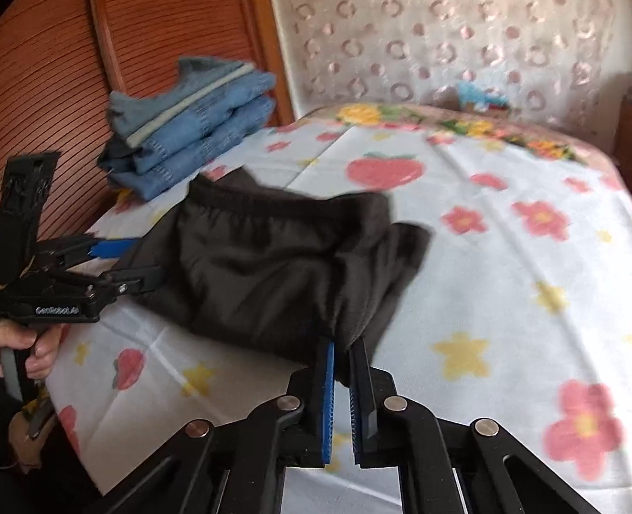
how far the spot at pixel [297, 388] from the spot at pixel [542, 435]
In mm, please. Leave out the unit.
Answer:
127
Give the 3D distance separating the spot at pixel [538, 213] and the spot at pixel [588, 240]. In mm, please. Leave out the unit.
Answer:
55
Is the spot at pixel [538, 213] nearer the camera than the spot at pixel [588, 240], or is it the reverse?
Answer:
spot at pixel [588, 240]
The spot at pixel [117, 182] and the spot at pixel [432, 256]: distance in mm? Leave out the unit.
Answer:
428
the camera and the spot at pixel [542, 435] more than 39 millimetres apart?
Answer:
yes
